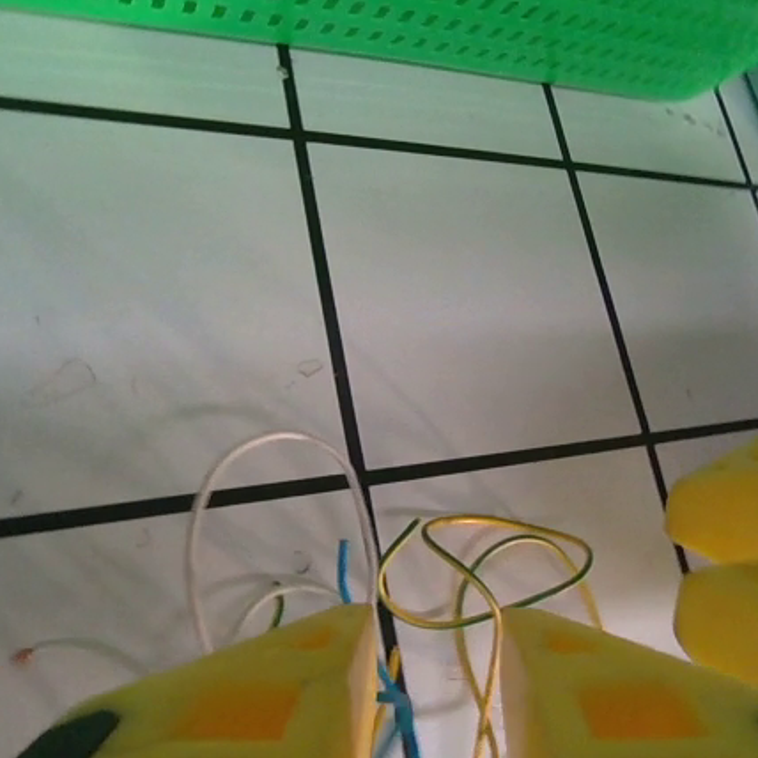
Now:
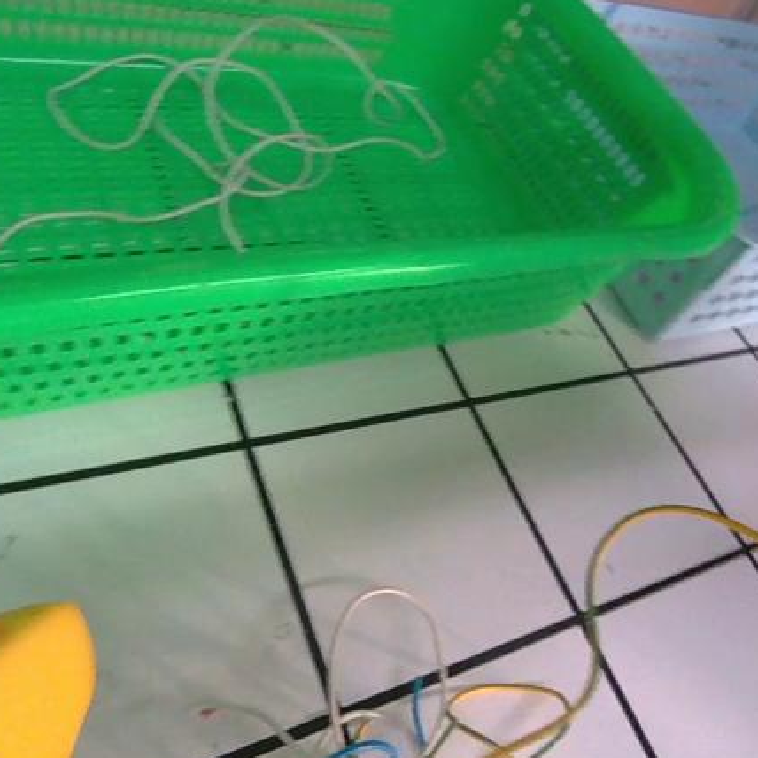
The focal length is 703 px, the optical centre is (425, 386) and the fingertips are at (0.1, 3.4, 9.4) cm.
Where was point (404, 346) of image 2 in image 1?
[507, 73]
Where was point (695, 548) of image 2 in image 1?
out of view
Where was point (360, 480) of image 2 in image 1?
[427, 216]
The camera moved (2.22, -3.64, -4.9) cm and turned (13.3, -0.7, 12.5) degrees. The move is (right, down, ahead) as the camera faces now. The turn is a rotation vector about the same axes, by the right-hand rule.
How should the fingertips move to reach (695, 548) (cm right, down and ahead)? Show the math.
In image 1: out of view, so can't triangulate
Depth by eye ≈ 30.3 cm
Right of the camera = (x - centre x) × depth / focal length = (695 - 425) × 30.3 / 703 = 11.6 cm
Down from the camera = (y - centre y) × depth / focal length = (548 - 386) × 30.3 / 703 = 7.0 cm
Offset = (right, down, depth) - fingertips = (11.6, 7.0, 30.3) - (0.1, 3.4, 9.4) = (11.5, 3.6, 20.9) cm
Between the fingers? no
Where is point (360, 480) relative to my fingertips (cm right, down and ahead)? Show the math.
In image 1: (427, 216)
Lens distortion: small
Corrected for the turn = (427, 216) rotated by (-13.3, 0.7, -12.5) degrees = (417, 384)
Parallax in y = 384 - 480 = -96 px
Pixels from centre = 384 - 386 = -2 px
Depth = (focal length × move down - pixels from centre × move ahead) / parallax = (703 × (-3.64) - (-2) × (-4.9)) / (-96) = (-2558.92 - 9.8) / (-96) = -2568.72 / (-96) = 26.8 cm
Right of the camera = (x - centre x) × depth / focal length = (360 - 425) × 26.8 / 703 = -2.5 cm
Down from the camera = (y - centre y) × depth / focal length = (480 - 386) × 26.8 / 703 = 3.6 cm
Offset = (right, down, depth) - fingertips = (-2.5, 3.6, 26.8) - (0.1, 3.4, 9.4) = (-2.6, 0.2, 17.4) cm
Between the fingers? no
